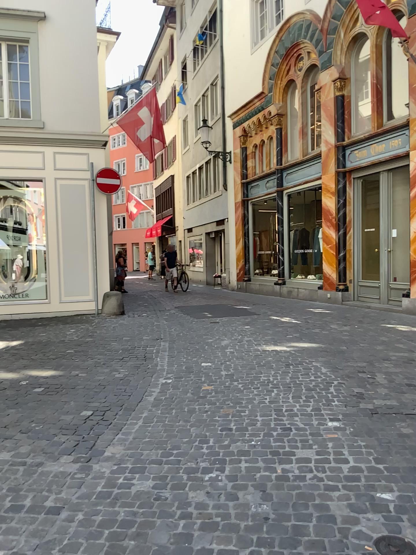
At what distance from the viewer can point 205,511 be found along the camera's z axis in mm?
2340

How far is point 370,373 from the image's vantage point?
4672mm

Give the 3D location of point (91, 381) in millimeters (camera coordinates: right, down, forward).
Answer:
(-1206, 1081, 4719)

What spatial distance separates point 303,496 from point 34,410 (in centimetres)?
250

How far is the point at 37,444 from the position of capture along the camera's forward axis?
3.26m

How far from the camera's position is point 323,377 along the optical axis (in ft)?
15.0

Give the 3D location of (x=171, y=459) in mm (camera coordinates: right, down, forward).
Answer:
(-241, 1174, 2947)

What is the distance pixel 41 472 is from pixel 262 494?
53.6 inches

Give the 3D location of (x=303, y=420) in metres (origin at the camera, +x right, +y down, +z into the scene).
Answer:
(0.72, 1.10, 3.50)

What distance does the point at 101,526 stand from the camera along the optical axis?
2.27 meters

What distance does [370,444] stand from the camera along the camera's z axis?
3.05 metres

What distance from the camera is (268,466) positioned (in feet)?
9.16

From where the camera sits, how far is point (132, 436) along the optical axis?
338 centimetres

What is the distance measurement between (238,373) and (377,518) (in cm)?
268

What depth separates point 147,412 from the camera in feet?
12.8
